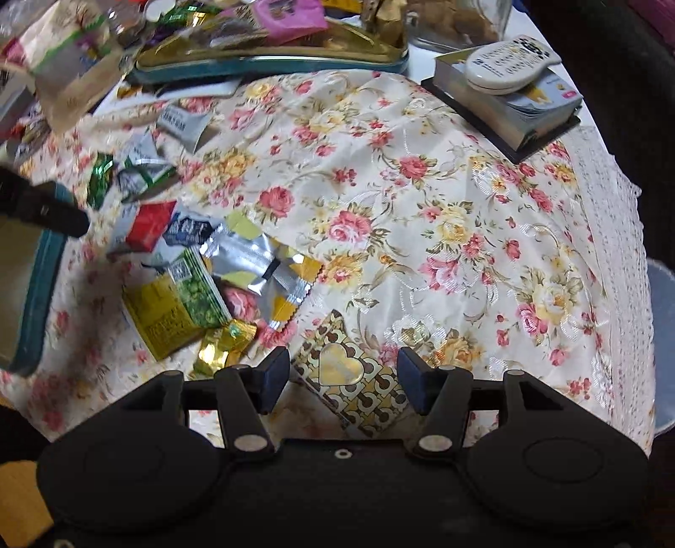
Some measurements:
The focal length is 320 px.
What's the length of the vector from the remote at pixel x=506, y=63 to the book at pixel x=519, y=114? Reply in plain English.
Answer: distance from the remote to the book is roughly 4.7 cm
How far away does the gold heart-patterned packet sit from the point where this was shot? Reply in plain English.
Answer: Looking through the camera, the gold heart-patterned packet is about 17.6 cm away.
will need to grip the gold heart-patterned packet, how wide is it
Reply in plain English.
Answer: The gold heart-patterned packet has a width of 3.9 cm.
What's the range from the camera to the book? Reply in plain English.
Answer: Looking through the camera, the book is about 20.3 cm away.
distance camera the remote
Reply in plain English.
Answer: The remote sits 19.2 cm from the camera.
